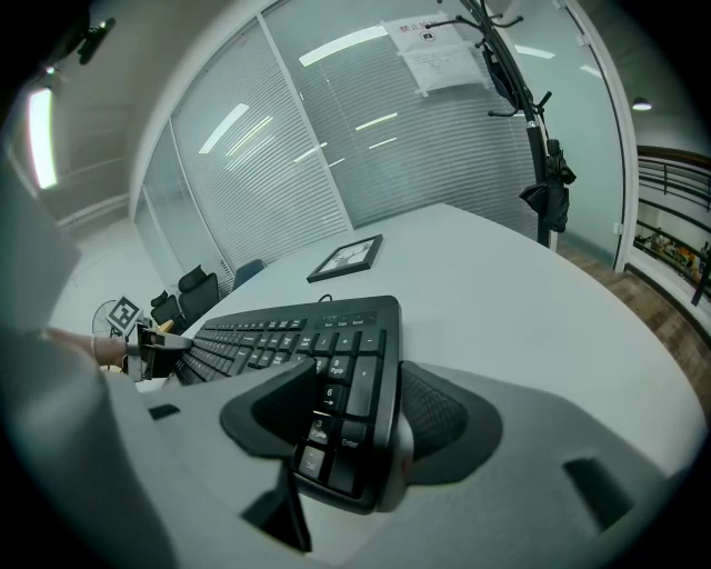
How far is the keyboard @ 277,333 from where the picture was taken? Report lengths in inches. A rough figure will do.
5 inches
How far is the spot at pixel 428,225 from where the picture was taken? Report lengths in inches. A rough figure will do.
16 inches
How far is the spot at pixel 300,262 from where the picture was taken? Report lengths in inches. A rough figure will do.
23 inches
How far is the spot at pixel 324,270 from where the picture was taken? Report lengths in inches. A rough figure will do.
15 inches
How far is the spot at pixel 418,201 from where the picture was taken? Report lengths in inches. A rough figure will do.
27 inches
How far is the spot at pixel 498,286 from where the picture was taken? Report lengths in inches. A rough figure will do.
6 inches
